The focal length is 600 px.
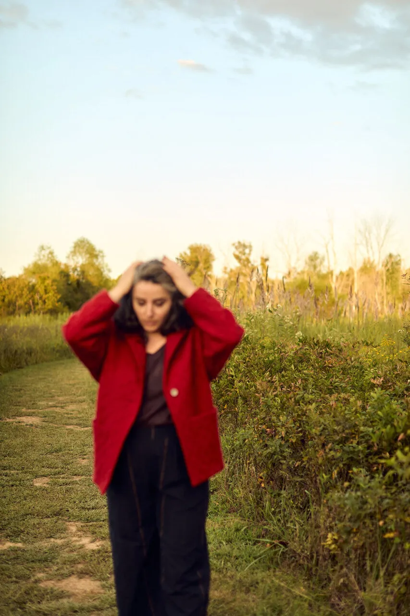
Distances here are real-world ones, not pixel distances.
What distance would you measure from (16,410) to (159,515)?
22.7 feet

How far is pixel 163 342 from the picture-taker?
2525 millimetres

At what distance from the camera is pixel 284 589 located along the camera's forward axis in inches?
127

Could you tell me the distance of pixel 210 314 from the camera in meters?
2.41

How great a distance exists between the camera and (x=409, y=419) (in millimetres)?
3021

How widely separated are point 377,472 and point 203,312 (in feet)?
4.43

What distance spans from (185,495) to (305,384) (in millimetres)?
2279

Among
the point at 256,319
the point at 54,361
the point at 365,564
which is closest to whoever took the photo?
the point at 365,564

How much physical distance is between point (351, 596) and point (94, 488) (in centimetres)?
292

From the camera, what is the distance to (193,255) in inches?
1199

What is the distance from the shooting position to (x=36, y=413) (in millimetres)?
8672

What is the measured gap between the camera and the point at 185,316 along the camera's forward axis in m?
2.51

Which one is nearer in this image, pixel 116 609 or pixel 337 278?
pixel 116 609

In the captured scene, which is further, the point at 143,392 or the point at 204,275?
the point at 204,275

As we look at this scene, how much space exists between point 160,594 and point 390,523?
1.06m

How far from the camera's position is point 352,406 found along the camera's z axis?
11.5 feet

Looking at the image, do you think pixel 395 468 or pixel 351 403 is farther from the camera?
pixel 351 403

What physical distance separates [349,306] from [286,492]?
6.59 meters

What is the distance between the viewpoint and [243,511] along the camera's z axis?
165 inches

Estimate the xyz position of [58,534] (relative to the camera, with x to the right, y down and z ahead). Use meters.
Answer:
(-1.04, 1.61, 4.29)

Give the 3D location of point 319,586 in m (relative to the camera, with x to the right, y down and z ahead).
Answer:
(0.61, 1.47, 3.20)

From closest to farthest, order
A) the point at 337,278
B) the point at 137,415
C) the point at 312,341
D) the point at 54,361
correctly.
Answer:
the point at 137,415, the point at 312,341, the point at 54,361, the point at 337,278

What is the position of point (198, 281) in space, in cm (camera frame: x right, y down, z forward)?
(-25, -105, 2373)
